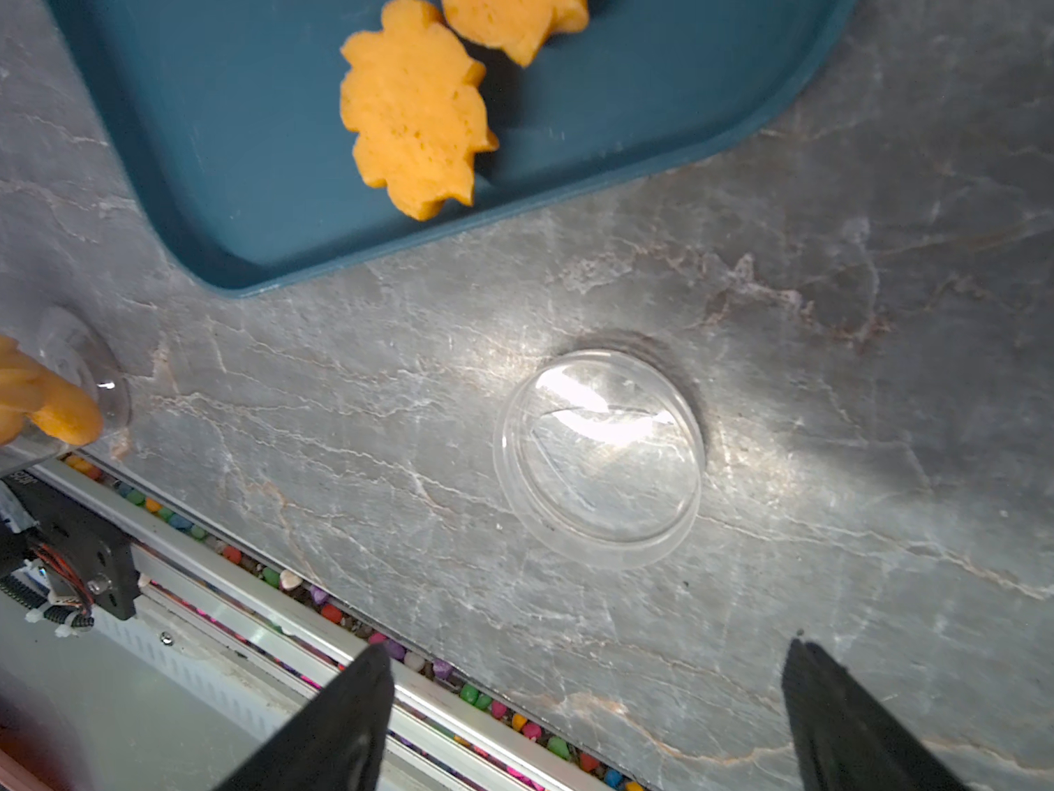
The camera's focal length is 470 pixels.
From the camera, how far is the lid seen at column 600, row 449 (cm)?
It's roughly 14.9 cm from the lens.
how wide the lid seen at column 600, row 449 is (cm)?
6.8 cm, roughly.
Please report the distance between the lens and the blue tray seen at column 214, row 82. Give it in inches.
Looks like 5.8 in.
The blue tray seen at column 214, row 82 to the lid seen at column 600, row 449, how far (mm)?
~162 mm
